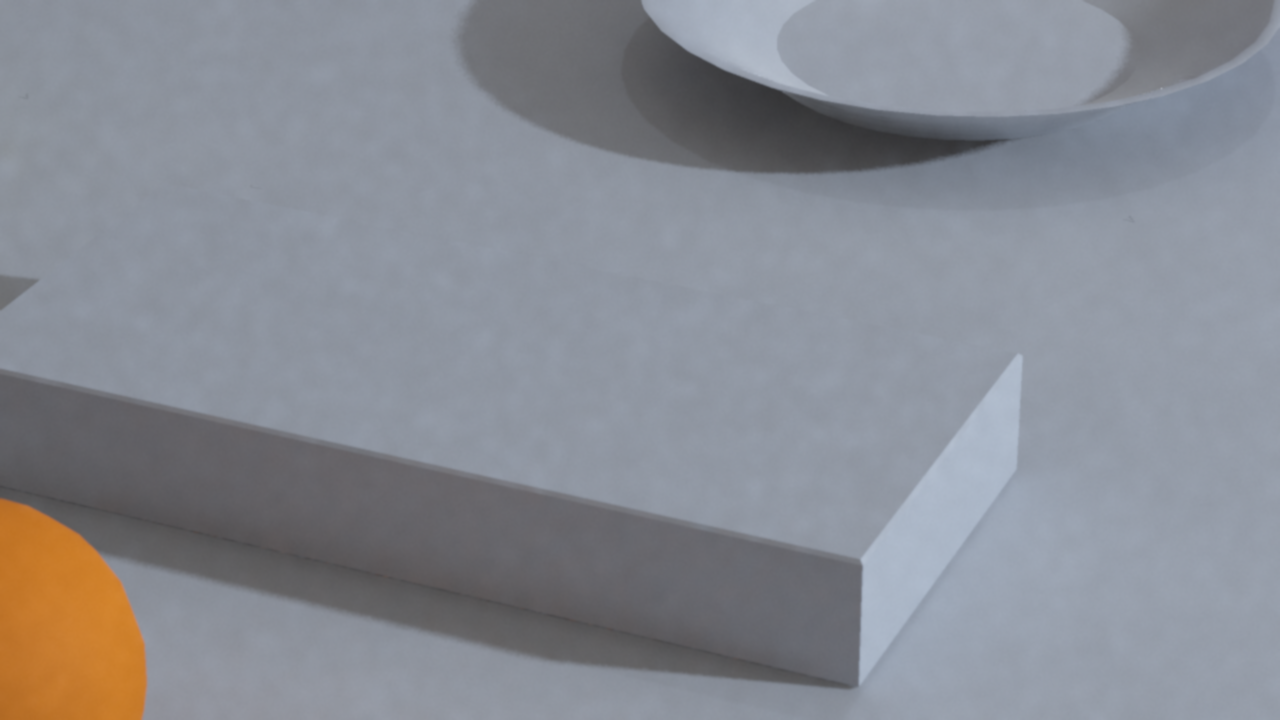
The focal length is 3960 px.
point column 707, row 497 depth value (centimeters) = 78.3
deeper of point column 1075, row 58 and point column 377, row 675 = point column 1075, row 58
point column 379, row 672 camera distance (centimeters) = 78.0
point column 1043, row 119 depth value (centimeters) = 98.0
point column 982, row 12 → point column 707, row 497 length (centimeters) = 31.7
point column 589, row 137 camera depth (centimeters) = 100.3
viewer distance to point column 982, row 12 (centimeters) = 106.5
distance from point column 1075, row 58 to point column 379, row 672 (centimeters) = 33.7
